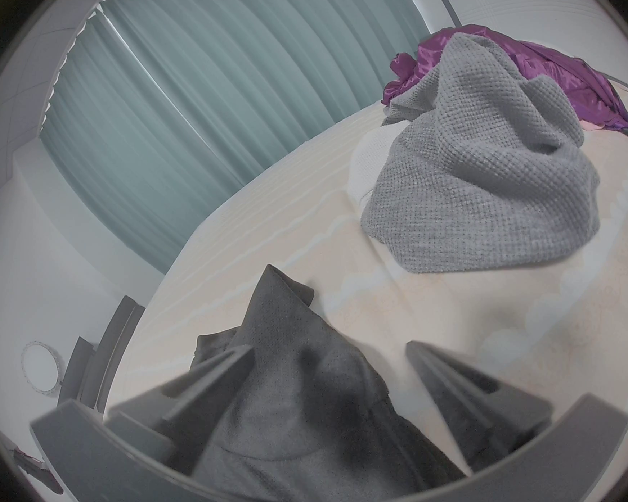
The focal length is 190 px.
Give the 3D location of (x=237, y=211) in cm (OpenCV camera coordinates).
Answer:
(-25.9, -13.5, 60.1)

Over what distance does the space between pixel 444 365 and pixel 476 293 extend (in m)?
0.04

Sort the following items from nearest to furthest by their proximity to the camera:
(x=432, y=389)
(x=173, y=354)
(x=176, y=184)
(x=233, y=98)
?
(x=432, y=389) < (x=173, y=354) < (x=233, y=98) < (x=176, y=184)

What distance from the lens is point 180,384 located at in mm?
50

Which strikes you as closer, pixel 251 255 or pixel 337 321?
pixel 337 321

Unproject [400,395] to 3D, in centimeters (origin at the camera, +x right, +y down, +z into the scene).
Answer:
(4.0, 6.9, 6.9)

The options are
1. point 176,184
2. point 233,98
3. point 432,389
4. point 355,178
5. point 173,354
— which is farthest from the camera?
point 176,184

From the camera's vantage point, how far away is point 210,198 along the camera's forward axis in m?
1.38

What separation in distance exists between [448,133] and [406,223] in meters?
0.06

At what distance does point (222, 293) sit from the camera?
24.6 cm

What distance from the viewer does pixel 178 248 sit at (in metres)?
1.74

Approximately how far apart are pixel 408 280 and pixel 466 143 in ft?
0.28

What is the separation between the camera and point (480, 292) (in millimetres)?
74

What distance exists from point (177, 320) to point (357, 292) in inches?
13.72

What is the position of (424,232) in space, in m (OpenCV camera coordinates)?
(0.064, -0.011, 0.098)

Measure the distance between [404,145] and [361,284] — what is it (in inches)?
4.13

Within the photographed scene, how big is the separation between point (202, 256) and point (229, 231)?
123mm

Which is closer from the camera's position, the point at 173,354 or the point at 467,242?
the point at 467,242

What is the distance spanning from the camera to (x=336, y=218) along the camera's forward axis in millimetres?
195

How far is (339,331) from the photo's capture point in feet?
0.37

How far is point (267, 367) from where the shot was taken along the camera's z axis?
10.1 cm

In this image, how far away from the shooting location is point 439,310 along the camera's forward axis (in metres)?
0.08
